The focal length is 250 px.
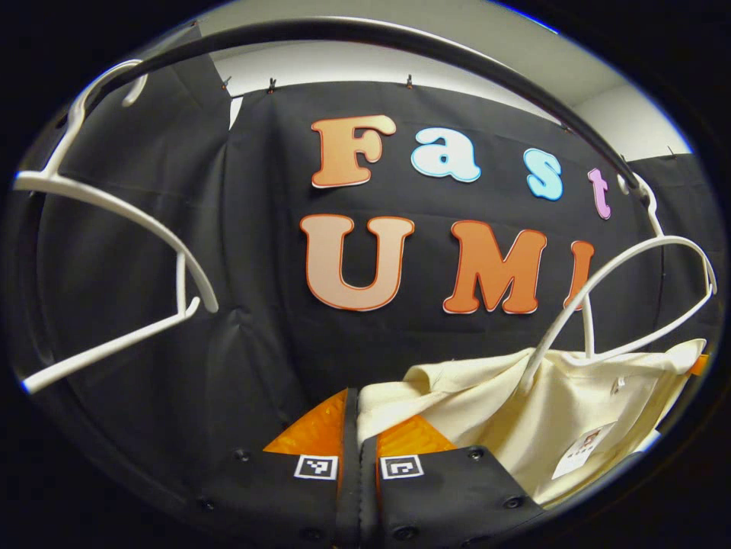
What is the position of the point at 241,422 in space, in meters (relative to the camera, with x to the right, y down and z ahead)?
(-0.399, 0.545, 0.573)

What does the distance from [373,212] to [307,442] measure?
0.667 metres

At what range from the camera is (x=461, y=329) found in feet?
2.305

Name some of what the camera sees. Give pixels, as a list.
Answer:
- garment (558, 411)
- empty hanger (139, 216)
- black rail (405, 46)
- white hanger (623, 296)

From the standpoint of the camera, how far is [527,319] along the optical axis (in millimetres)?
668

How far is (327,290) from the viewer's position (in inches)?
27.38

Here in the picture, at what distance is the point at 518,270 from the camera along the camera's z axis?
654mm

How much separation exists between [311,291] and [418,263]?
322mm

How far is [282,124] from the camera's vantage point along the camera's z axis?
0.675 meters

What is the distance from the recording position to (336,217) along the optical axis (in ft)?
2.227

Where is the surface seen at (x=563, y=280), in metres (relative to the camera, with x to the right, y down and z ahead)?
(0.666, 0.020, 0.617)

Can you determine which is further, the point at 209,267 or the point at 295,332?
the point at 295,332

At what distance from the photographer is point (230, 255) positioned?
666 millimetres

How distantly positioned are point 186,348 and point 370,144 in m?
0.866

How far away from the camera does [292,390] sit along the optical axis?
0.773 m

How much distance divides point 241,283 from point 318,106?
0.759 metres
